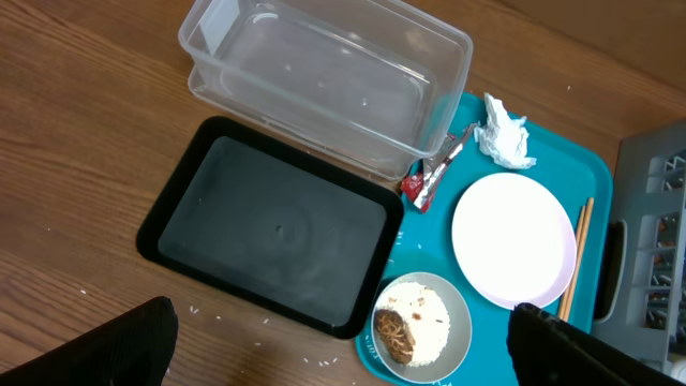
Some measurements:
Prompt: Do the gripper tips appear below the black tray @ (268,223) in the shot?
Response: Yes

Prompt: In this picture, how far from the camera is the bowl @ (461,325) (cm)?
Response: 42.2 cm

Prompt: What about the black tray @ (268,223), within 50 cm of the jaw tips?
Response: Yes

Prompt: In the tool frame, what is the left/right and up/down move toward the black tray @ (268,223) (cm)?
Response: Left 9.3 cm and down 15.0 cm

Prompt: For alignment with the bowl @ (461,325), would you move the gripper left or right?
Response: Right

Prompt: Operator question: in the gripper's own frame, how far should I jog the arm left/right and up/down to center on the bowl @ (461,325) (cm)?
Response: Right 14.4 cm and down 25.7 cm

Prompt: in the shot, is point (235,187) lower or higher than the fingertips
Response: Higher

